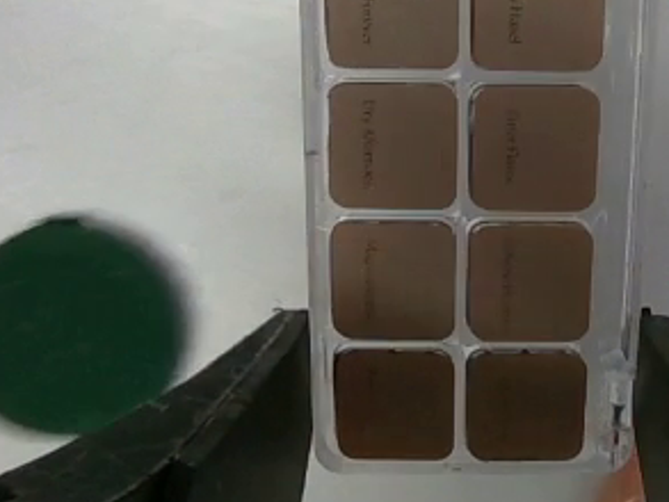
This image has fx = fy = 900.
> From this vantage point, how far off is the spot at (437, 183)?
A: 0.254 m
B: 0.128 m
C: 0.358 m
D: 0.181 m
B
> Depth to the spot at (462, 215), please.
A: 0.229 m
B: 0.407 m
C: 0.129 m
C
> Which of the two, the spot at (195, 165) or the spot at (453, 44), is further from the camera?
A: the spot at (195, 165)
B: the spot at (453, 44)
A
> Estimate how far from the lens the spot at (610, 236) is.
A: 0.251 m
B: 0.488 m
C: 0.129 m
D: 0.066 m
C
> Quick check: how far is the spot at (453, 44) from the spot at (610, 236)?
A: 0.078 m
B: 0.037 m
B
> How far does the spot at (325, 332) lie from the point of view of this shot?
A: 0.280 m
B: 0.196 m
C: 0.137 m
C
